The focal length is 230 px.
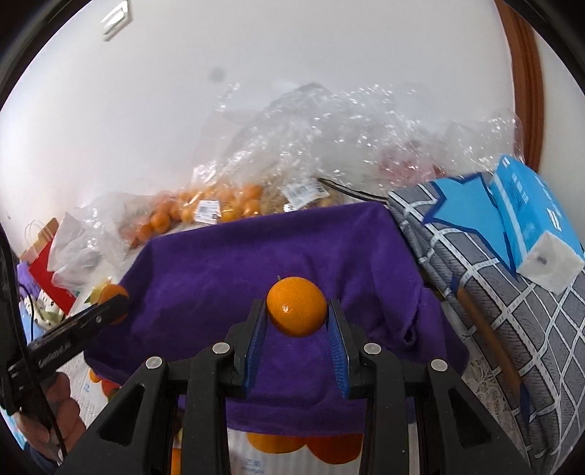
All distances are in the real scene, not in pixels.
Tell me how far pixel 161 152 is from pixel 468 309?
1.796ft

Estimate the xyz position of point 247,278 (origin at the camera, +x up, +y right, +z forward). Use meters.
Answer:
(-0.032, -0.053, 0.238)

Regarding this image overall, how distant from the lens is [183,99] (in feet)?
1.023

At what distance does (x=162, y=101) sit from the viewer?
0.311m

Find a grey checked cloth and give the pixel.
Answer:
[512,292]

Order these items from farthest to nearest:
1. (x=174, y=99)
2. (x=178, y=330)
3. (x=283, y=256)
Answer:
1. (x=174, y=99)
2. (x=283, y=256)
3. (x=178, y=330)

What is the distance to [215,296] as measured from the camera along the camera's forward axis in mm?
226

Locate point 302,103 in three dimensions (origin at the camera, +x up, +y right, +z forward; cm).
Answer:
(23.2, 0.9, 30.7)

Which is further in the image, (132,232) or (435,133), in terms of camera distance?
(132,232)

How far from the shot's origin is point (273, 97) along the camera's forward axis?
1.024 ft

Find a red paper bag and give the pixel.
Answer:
(45, 274)

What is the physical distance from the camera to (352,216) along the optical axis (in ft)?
0.781

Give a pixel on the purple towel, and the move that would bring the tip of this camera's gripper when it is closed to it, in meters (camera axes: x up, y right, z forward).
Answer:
[219, 278], offset (0.003, -0.089, 0.118)

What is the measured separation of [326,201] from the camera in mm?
281

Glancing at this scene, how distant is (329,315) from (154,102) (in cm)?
48.5

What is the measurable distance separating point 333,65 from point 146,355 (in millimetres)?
471

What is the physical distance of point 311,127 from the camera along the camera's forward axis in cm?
31.3

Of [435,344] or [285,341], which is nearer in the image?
[435,344]

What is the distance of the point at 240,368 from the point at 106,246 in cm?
35.0

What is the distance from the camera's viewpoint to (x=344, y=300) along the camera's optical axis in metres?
0.188
